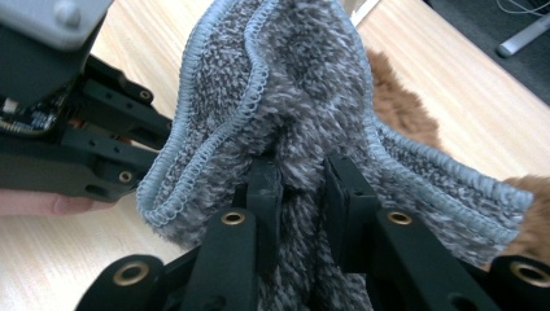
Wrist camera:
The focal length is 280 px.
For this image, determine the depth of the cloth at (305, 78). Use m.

0.101 meters.

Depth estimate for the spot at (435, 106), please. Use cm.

29.1 centimeters.

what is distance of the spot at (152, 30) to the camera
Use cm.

26.8 centimeters.

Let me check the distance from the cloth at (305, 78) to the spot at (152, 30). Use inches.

9.0 inches.

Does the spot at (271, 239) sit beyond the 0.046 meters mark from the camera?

Yes.

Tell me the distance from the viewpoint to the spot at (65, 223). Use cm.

19.4 centimeters.

